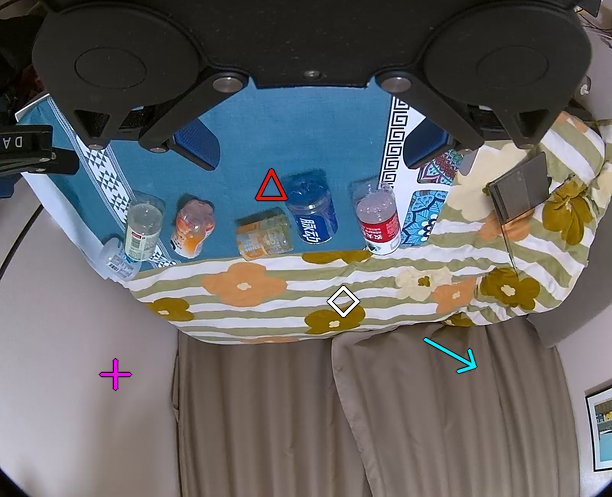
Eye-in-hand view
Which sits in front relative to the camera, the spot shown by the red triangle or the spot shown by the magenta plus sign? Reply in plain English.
Closer: the spot shown by the red triangle

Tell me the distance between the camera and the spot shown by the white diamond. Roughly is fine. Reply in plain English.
1.10 m from the camera.

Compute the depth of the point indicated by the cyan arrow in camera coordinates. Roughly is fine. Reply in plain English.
Depth: 1.26 m.

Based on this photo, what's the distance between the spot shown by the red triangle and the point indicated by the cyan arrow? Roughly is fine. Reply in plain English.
Straight line: 1.50 m.

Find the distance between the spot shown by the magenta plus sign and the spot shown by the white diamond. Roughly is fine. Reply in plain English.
~1.01 m

